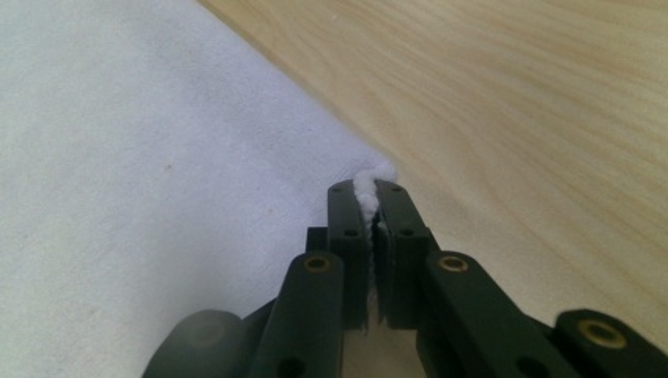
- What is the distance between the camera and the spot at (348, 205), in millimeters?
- ~91 millimeters.
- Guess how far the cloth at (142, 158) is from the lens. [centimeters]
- ~15.1 centimeters.
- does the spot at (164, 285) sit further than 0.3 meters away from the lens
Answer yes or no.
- No.
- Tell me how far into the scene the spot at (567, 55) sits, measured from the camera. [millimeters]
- ~130 millimeters.
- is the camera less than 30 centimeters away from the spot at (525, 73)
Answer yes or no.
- Yes.
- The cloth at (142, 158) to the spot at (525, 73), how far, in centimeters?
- ~16.2 centimeters.
